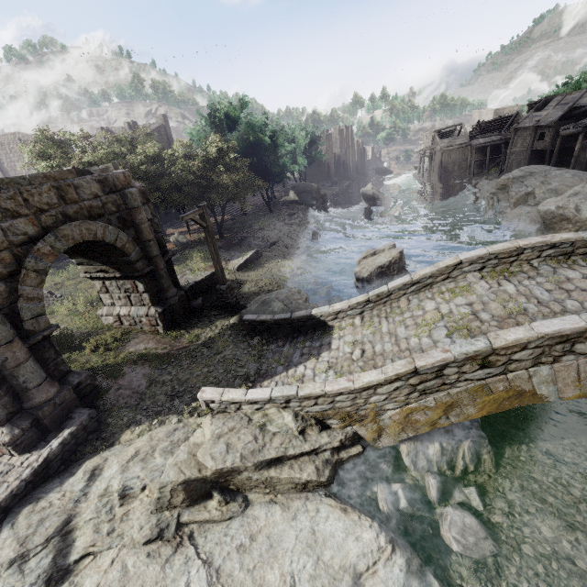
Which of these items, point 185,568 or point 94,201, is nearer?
point 185,568

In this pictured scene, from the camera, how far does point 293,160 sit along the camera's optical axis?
52.4m

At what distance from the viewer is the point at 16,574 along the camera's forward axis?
5371mm

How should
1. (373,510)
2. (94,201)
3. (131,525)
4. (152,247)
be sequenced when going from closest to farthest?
(131,525) < (373,510) < (94,201) < (152,247)

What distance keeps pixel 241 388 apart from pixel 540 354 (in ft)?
23.6

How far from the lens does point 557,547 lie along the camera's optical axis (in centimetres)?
621

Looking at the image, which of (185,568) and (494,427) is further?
(494,427)

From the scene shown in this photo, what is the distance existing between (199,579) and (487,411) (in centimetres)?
655

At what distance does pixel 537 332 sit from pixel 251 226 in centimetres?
2756

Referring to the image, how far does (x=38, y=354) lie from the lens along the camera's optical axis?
25.7 feet

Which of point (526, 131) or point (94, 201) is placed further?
point (526, 131)

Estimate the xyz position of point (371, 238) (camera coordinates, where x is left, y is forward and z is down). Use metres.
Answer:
(-7.54, 28.20, -5.24)

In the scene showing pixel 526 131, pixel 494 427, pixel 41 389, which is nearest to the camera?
pixel 41 389

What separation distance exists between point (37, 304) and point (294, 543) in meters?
8.41

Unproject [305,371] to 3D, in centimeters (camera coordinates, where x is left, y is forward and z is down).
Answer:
(-37, 886, 234)

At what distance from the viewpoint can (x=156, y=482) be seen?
21.5 feet

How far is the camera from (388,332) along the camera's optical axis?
28.3ft

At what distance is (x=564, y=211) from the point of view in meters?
18.8

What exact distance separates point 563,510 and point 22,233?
48.3 ft

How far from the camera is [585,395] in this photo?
567 cm

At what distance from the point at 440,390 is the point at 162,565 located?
21.2 ft

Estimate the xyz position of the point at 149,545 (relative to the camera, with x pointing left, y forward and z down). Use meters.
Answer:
(2.86, 5.85, 5.02)

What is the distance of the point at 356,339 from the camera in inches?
358
